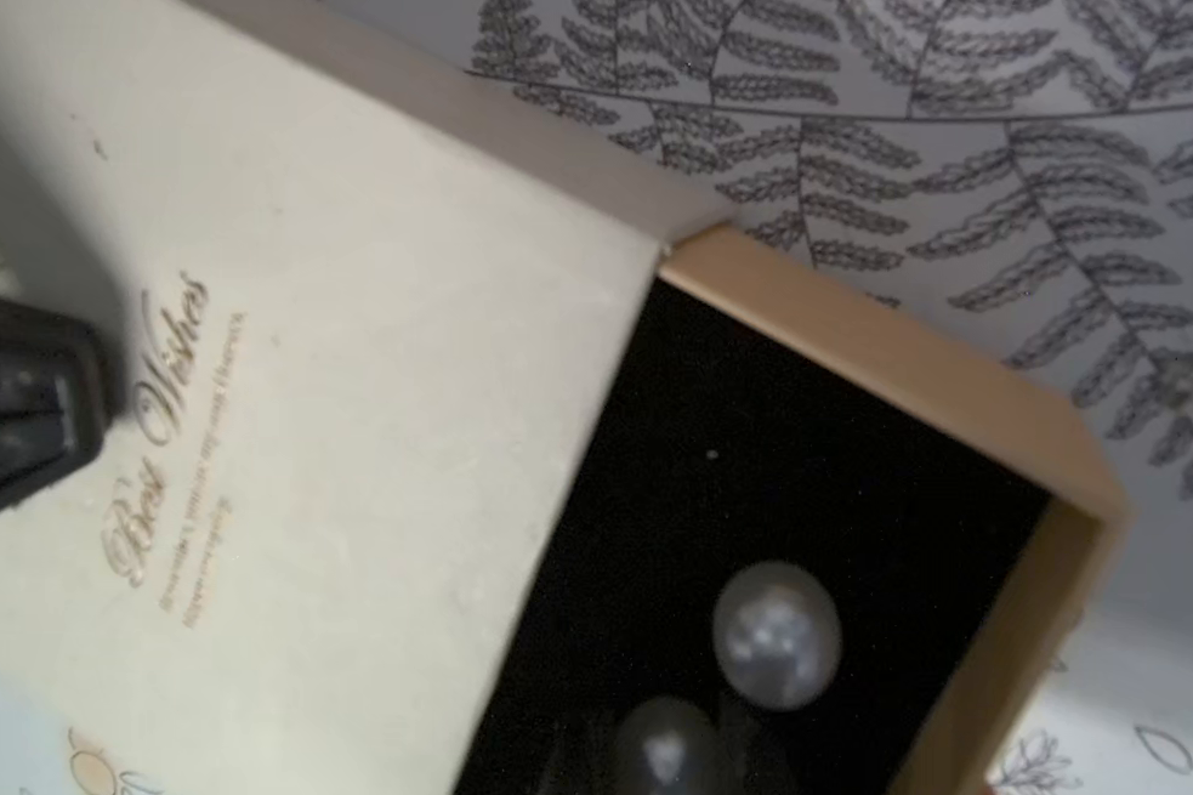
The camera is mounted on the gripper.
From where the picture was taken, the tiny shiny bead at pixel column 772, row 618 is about 3 in away.
